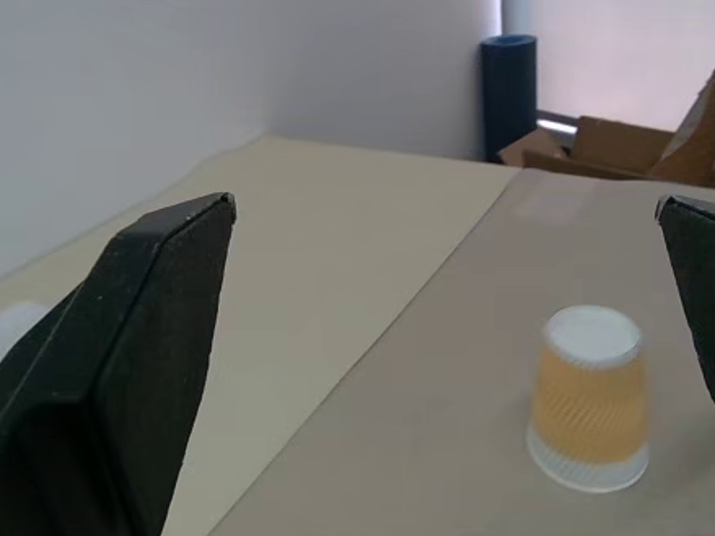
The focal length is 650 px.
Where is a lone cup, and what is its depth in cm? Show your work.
Location: (587, 403)
Edge pixels: (587, 305), (587, 491)
Apparent span = 491 − 305 = 186 px
Real span ≈ 10.2 cm
Distance = focal length × real span ÷ apparent span = 650 × 10.2 ÷ 186 = 35.6 cm
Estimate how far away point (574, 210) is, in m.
0.662
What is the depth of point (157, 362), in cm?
7.2
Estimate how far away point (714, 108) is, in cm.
105.2
